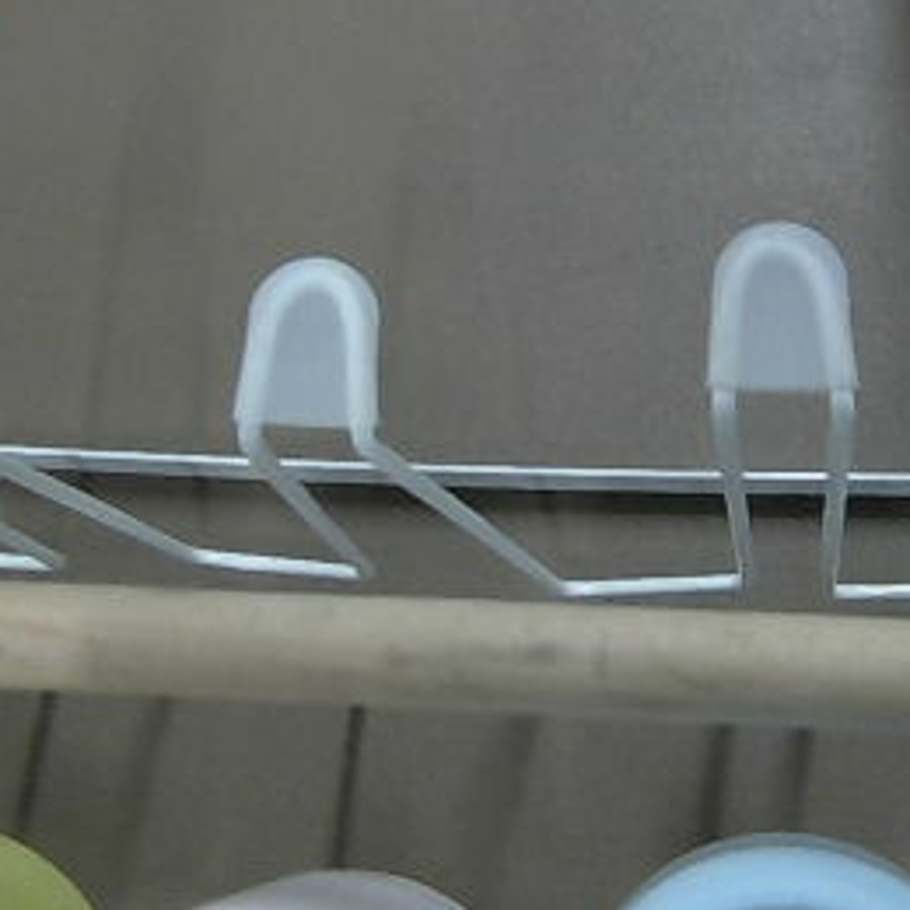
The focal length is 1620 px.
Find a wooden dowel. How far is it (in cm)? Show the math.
Position in the image: (19, 631)
Edges: (262, 702), (267, 597)
Apparent size = sqrt((267 - 262)^2 + (702 - 597)^2) = 105 px
True size: about 1.3 cm
Depth = focal length * true size / apparent size = 1620 * 1.3 / 105 = 20.1 cm
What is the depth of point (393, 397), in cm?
39.7
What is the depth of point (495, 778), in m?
0.360
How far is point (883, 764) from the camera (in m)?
0.356
